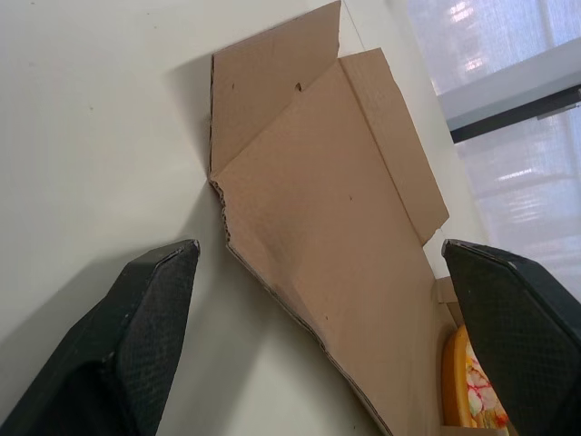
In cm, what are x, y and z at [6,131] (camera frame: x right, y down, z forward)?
(-6.0, -1.8, 7.4)

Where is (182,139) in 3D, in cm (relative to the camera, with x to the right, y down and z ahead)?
(-3.4, -2.5, 11.0)

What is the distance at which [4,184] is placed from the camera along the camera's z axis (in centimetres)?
7.1

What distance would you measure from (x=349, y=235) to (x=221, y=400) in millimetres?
109

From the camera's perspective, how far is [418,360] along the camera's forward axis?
0.748 ft

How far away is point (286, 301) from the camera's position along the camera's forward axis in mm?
116

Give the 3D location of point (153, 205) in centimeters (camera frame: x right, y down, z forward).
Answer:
(-3.8, -0.4, 9.7)

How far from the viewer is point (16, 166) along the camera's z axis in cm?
7.4

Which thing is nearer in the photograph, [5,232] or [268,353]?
[5,232]

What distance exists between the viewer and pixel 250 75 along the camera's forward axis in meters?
0.133

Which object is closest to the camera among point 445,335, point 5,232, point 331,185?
point 5,232

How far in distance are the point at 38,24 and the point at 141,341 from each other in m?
0.079

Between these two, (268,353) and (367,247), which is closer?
(268,353)

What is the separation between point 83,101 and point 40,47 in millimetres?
14

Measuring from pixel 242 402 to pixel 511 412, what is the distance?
6.8cm

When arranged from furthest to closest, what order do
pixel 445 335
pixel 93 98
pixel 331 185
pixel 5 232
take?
pixel 445 335, pixel 331 185, pixel 93 98, pixel 5 232

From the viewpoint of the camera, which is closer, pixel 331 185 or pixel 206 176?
pixel 206 176

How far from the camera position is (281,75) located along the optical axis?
0.158m

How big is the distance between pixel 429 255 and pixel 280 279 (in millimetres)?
247

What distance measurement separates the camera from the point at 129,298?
0.067 m

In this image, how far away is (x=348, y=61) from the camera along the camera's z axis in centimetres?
25.5

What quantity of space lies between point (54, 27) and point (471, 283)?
0.121 m

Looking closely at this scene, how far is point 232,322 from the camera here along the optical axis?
10.7 cm
